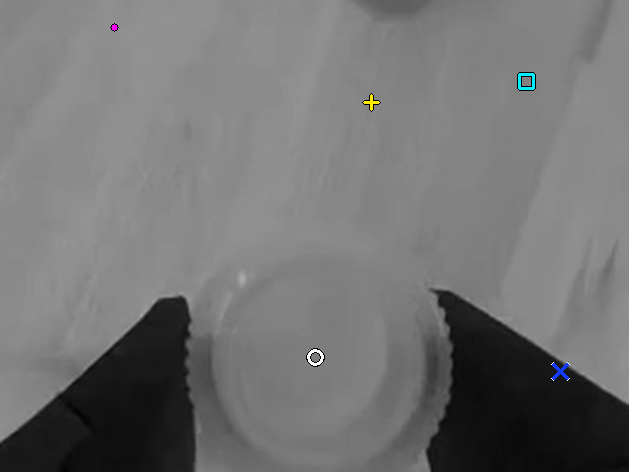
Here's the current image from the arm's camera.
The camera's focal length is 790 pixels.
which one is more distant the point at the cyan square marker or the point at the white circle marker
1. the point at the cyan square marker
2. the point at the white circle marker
1. the point at the cyan square marker
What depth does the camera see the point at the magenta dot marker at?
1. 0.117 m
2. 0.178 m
2. 0.178 m
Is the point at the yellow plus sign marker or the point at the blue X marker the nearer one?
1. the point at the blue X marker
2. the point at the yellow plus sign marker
1. the point at the blue X marker
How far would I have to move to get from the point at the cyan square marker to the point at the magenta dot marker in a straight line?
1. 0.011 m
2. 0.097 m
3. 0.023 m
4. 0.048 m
2. 0.097 m
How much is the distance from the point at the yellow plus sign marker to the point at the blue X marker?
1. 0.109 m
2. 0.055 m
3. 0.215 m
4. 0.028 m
1. 0.109 m
